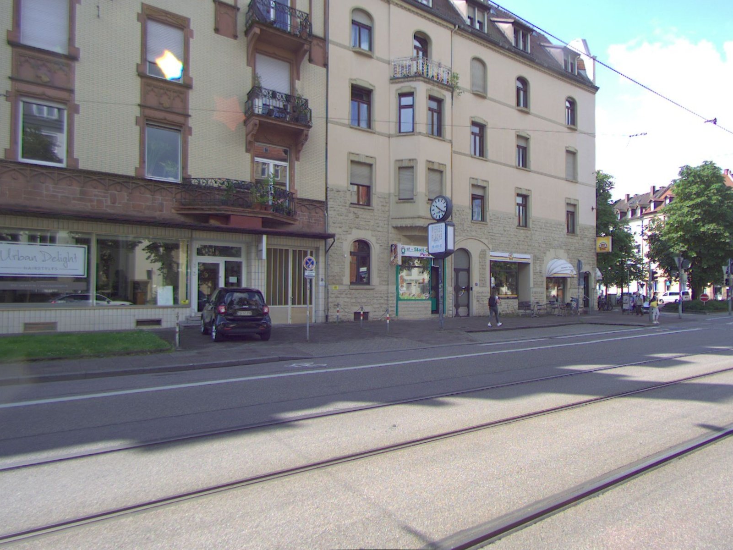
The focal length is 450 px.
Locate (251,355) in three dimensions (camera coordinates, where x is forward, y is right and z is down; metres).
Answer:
(10.84, -2.73, 1.85)

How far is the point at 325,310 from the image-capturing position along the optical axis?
19597mm

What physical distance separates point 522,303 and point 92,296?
21.8 meters

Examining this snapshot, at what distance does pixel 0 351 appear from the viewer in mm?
9565

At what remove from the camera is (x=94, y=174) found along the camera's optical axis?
49.9ft

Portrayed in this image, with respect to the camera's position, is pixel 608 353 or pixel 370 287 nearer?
pixel 608 353

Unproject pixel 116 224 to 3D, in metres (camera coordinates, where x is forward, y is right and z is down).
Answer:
(15.51, -8.40, -1.63)

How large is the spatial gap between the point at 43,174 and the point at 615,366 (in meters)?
16.7

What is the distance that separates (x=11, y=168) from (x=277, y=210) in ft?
26.9

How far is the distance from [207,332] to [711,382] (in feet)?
42.3

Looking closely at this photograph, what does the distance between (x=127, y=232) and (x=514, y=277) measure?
65.8 ft

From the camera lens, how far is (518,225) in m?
26.8

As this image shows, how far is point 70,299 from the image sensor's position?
48.5 feet

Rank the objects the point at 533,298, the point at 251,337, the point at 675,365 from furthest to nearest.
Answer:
the point at 533,298, the point at 251,337, the point at 675,365

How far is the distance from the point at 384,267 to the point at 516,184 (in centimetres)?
1090

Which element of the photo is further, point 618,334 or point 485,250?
point 485,250

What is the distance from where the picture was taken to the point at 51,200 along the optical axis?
574 inches

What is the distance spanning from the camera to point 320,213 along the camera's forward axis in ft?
64.6

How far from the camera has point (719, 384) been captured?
6927 mm

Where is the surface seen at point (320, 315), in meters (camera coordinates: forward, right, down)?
(19.53, -1.98, 1.67)

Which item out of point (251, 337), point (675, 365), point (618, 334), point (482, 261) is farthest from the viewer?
point (482, 261)

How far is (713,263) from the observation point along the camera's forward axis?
42648mm

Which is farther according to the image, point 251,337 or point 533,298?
point 533,298
